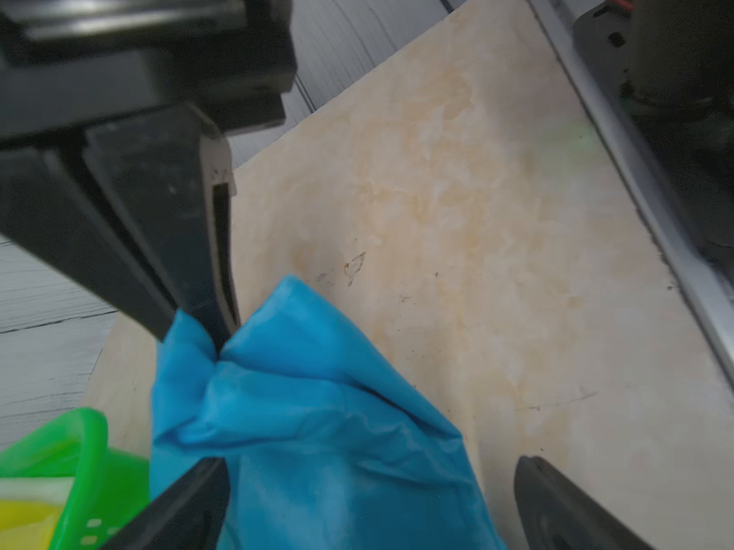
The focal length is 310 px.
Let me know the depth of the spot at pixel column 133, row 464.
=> About 18.8 centimetres.
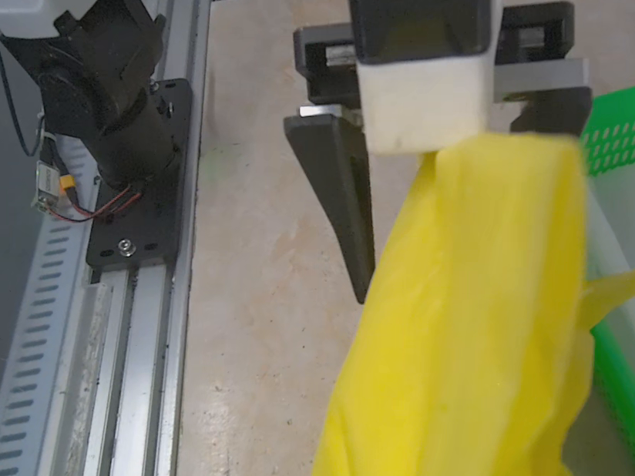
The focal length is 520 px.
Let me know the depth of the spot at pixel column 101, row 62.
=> About 37.8 centimetres.
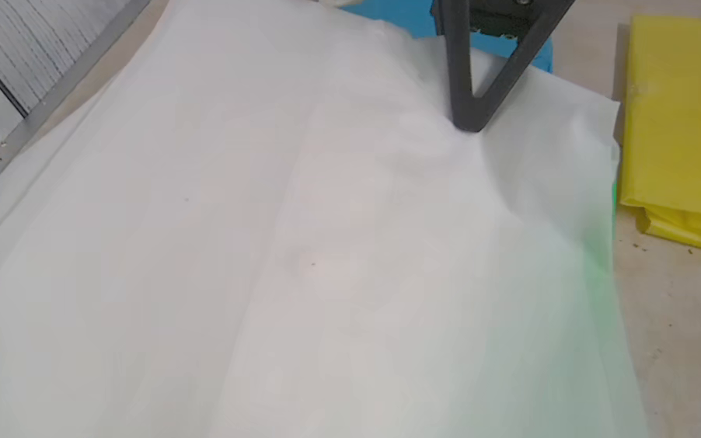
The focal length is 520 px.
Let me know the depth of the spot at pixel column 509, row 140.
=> About 29.1 centimetres.
